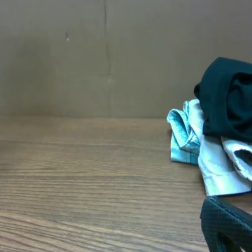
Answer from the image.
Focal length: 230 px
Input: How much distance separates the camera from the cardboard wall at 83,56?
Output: approx. 572 millimetres
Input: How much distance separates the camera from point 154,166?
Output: approx. 438 millimetres
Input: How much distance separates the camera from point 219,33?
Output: approx. 525 millimetres
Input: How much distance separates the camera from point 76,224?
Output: approx. 314 millimetres
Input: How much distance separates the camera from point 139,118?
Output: approx. 638 millimetres
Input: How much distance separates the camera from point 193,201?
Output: approx. 359 millimetres
